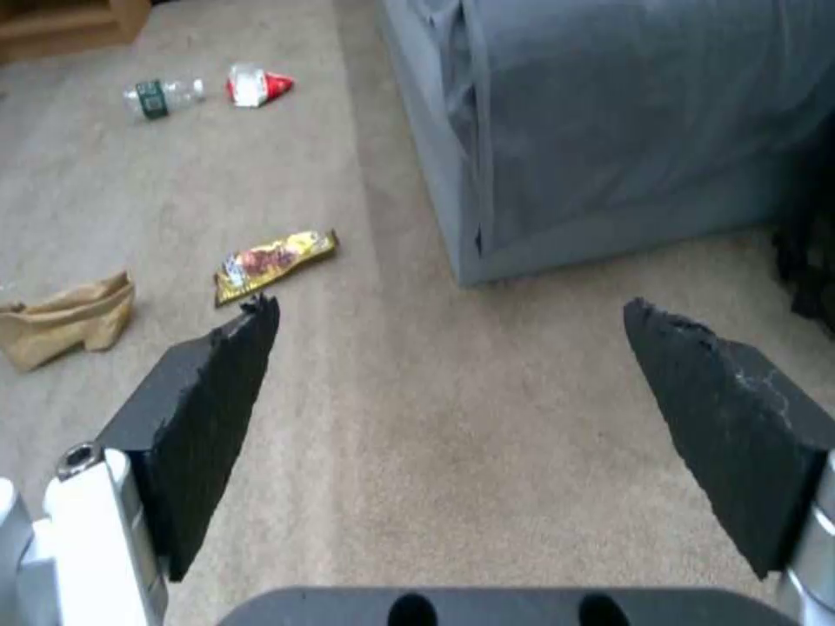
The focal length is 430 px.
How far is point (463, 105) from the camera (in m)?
0.42
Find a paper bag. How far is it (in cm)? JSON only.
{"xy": [65, 317], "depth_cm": 60.5}
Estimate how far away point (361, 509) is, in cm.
46.5
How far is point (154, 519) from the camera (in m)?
0.07
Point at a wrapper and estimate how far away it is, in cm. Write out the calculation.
Position in the image: (274, 260)
Endpoints: (215, 285), (336, 235)
Size in the image = √((336 − 215)² + (285 − 235)²) = 131 px
Physical size ≈ 19.8 cm
Distance = focal length × physical size ÷ size in the image = 430 × 19.8 ÷ 131 = 65.0 cm
